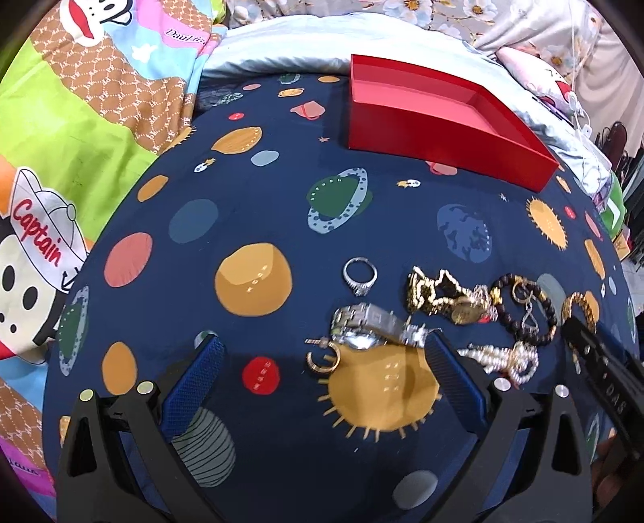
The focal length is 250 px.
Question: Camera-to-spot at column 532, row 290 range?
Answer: 0.138 m.

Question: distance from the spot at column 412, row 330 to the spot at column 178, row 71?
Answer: 0.493 m.

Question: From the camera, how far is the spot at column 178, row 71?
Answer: 0.275 m.

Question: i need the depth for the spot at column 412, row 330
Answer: 0.126 m.

